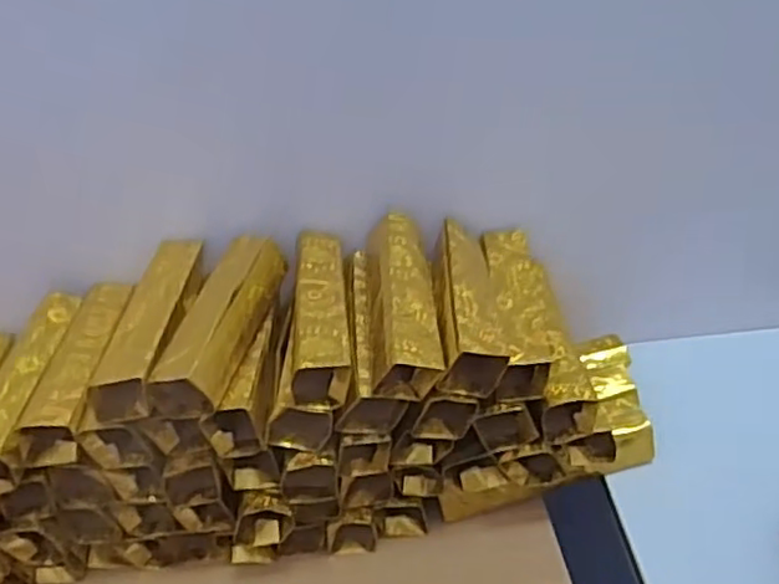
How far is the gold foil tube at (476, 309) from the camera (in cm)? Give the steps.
Edge pixels: (454, 220), (464, 395)
True span ≈ 10.1 cm
Span in pixels = √((464 − 454)² + (395 − 220)²) = 175 px
Focal length ≈ 780 px
Distance from the camera = focal length × true span ÷ span in pixels = 780 × 10.1 ÷ 175 = 45.0 cm
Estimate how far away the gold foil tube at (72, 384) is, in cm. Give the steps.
Edge pixels: (109, 283), (30, 467)
True span ≈ 11.6 cm
Span in pixels = √((109 − 30)² + (467 − 283)²) = 200 px
Distance from the camera = focal length × true span ÷ span in pixels = 780 × 11.6 ÷ 200 = 45.2 cm
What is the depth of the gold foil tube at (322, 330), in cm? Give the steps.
Edge pixels: (322, 233), (322, 404)
True span ≈ 9.8 cm
Span in pixels = 404 − 233 = 171 px
Distance from the camera = focal length × true span ÷ span in pixels = 780 × 9.8 ÷ 171 = 44.7 cm
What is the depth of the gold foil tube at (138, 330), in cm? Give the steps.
Edge pixels: (179, 240), (109, 423)
True span ≈ 11.0 cm
Span in pixels = √((179 − 109)² + (423 − 240)²) = 196 px
Distance from the camera = focal length × true span ÷ span in pixels = 780 × 11.0 ÷ 196 = 43.8 cm
